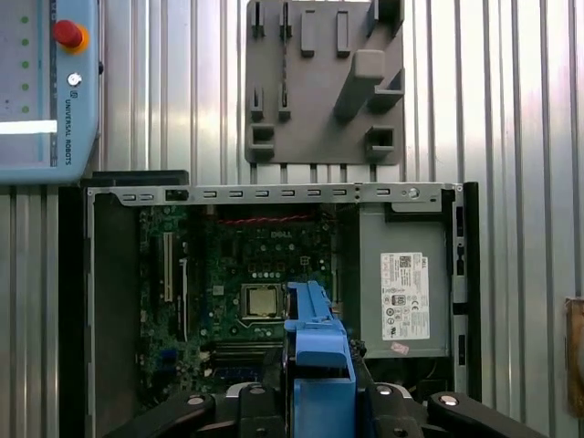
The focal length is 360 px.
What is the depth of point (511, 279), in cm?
48.1
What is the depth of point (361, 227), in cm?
32.2
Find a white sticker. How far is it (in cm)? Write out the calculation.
Location: (404, 269)
Opposite edges: (404, 252), (406, 339)
Size in pixels = √((406 - 404)² + (339 - 252)²) = 87 px
True size ≈ 7.7 cm
Depth = focal length · true size / size in pixels = 360 · 7.7 / 87 = 31.9 cm
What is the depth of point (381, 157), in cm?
47.5
